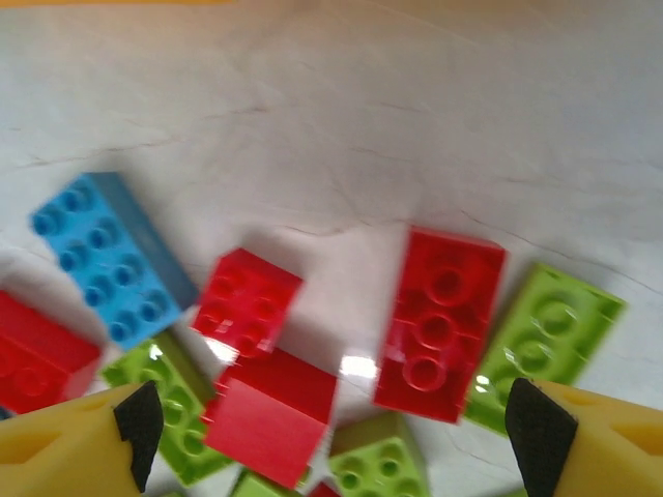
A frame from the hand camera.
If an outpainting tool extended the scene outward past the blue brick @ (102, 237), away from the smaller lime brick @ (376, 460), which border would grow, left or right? Left.
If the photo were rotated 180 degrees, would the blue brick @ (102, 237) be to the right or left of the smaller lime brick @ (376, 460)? Right.
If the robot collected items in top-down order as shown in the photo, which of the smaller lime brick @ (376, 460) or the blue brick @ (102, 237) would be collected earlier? The blue brick.
